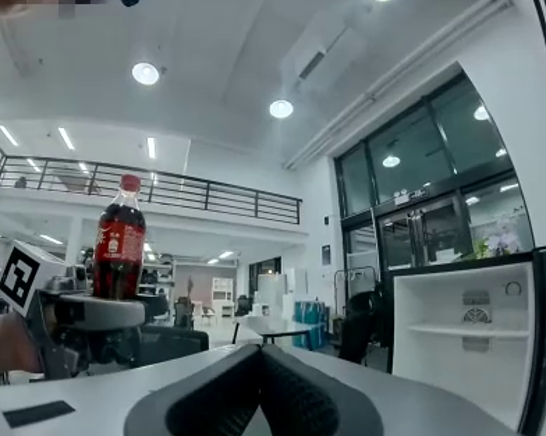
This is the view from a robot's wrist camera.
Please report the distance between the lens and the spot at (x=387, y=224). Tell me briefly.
Maybe 381 centimetres.
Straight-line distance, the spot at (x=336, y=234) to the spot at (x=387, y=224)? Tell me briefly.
112 centimetres or so.
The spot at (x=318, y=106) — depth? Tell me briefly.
Roughly 441 centimetres from the viewpoint.
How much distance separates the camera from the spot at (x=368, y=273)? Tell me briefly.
Depth: 382 centimetres.
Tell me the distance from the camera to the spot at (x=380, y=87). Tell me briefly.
About 349 centimetres.
